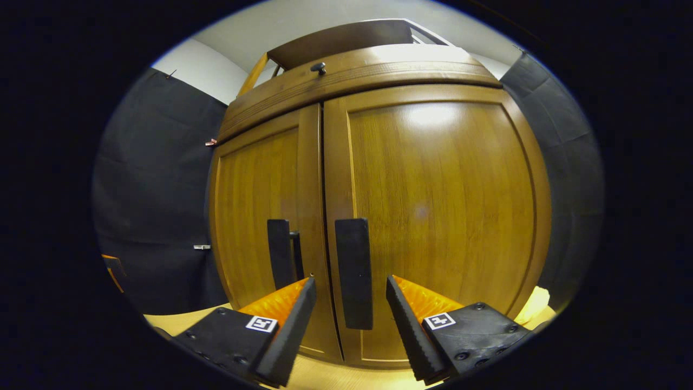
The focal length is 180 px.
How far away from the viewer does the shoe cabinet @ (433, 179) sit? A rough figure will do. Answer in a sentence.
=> I'd say 16 cm.
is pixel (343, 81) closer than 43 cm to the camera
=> yes
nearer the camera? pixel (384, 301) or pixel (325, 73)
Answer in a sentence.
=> Pretty sure it's pixel (384, 301).
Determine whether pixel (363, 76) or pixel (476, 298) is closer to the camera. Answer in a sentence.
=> Pixel (476, 298) is in front.
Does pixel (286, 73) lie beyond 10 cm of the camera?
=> yes
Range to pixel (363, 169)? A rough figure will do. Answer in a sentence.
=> It's about 18 cm away.
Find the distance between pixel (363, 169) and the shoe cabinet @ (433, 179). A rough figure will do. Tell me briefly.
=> Just about 7 cm.
